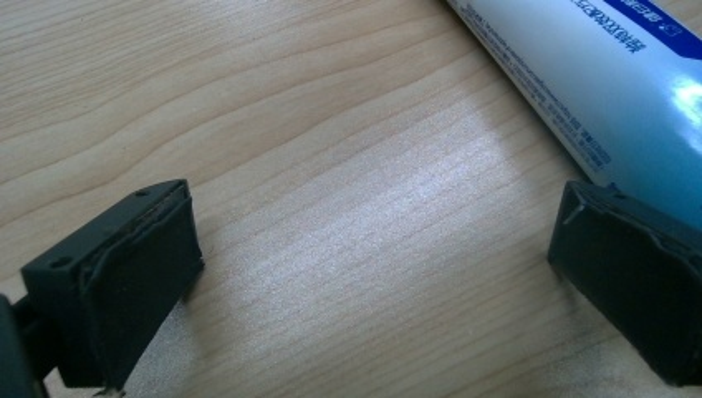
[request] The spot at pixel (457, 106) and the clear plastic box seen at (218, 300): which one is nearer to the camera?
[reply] not in the image
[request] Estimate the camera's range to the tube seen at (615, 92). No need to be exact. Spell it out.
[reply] eighty-eight millimetres
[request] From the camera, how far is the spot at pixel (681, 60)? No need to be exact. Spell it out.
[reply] eighty-three millimetres
